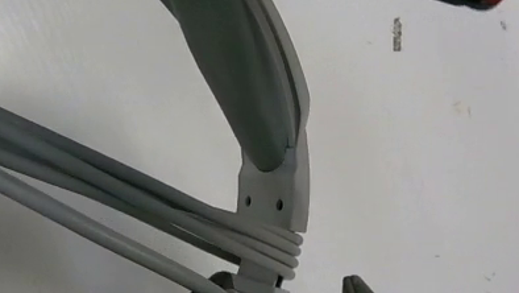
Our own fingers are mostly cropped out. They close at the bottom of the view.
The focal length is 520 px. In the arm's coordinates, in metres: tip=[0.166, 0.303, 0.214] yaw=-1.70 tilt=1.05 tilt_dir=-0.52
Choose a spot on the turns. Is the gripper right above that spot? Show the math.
Turns: at (269, 242)
Where the gripper would land: (246, 280)
Error right in the picture: about 0.005 m
Error up in the picture: about 0.013 m
Picture right, in the arm's axes = (cos(yaw), sin(yaw)) = (cos(-1.70), sin(-1.70)) = (-0.129, -0.992)
Picture up, in the arm's axes = (-sin(yaw), cos(yaw)) = (0.992, -0.129)
Move = error right * picture right + error up * picture up = 0.005 * (-0.129, -0.992) + 0.013 * (0.992, -0.129) = (0.012, -0.007) m
New position = tip + move = (0.166, 0.303) + (0.012, -0.007) = (0.178, 0.296) m
Length of the move = sqrt(0.012^2 + (-0.007)^2) = 0.014 m
Lined up (within 0.02 m)? 0.014 < 0.02, so yes
